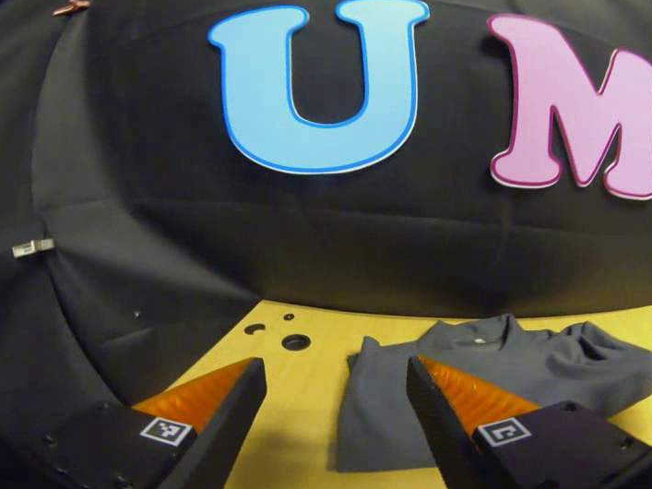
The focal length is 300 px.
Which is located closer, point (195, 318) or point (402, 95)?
point (402, 95)

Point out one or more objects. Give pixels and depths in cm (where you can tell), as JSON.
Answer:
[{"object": "dark grey collared shirt", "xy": [532, 367], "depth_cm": 34.9}, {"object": "wooden table", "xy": [292, 483]}]

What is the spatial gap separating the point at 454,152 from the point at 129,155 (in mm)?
603

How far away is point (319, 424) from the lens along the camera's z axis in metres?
0.342

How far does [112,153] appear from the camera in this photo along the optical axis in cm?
49.3

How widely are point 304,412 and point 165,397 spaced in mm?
333

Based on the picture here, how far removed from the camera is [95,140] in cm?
47.2

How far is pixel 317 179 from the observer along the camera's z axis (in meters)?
0.427

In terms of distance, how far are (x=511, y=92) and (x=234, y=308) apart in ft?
2.366

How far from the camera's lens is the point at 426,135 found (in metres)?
0.357

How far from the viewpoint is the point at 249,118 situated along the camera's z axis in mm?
395

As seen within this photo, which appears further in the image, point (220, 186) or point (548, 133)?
point (220, 186)

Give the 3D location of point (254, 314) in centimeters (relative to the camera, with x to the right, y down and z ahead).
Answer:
(-16.4, 18.0, 63.9)

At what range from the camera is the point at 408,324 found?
0.551 metres

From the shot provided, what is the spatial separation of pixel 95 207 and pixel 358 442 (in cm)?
70.3

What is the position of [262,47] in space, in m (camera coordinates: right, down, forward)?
(-0.099, -0.331, 0.340)

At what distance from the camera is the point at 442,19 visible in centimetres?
26.6

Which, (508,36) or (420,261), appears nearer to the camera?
(508,36)
